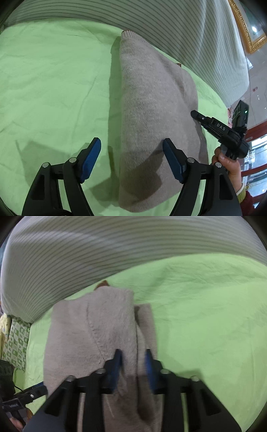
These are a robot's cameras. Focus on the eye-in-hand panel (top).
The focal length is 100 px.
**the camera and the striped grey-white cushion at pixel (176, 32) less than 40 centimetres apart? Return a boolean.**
true

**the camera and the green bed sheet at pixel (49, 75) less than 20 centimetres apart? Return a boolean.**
true

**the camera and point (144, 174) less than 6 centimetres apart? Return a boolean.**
false

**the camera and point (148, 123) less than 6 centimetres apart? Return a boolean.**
false

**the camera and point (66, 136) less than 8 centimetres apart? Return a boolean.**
false

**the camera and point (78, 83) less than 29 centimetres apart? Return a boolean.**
true

